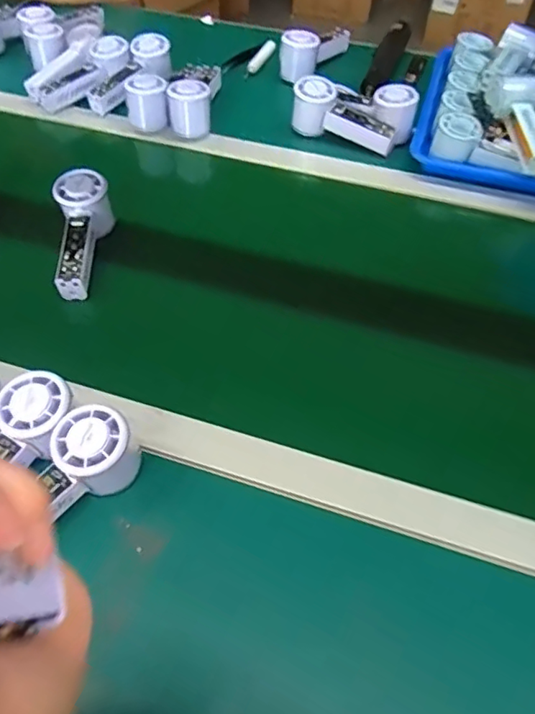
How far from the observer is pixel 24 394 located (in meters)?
0.436

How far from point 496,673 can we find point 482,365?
1.933ft

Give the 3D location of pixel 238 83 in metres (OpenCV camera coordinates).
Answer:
(-0.046, -0.429, 0.868)

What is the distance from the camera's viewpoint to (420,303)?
0.956 meters

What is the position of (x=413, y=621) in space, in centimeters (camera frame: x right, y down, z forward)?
(11.9, 21.5, 44.9)

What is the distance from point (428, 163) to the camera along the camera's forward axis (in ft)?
2.375

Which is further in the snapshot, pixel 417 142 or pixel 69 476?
pixel 417 142

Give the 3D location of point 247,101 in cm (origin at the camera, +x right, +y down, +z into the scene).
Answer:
(-3.2, -40.0, 86.4)

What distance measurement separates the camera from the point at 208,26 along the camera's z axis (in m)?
1.006

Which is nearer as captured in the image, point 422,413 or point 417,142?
point 417,142

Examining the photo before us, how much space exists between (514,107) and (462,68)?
0.490ft

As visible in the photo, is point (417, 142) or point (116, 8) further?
point (116, 8)

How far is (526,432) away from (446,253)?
0.309 meters

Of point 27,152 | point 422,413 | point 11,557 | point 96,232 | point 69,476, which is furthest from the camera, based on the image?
point 422,413

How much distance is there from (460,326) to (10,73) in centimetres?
87.5

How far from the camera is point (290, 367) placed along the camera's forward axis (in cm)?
100.1

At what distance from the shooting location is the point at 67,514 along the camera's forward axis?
1.400 ft

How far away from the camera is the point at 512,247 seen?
870 mm

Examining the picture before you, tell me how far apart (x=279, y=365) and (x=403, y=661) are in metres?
0.614

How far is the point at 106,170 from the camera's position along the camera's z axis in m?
0.862

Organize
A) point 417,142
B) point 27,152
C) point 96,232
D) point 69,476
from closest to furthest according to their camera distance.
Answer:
point 69,476, point 96,232, point 417,142, point 27,152

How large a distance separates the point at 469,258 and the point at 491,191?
196 millimetres

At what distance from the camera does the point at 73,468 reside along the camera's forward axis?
40.4 cm
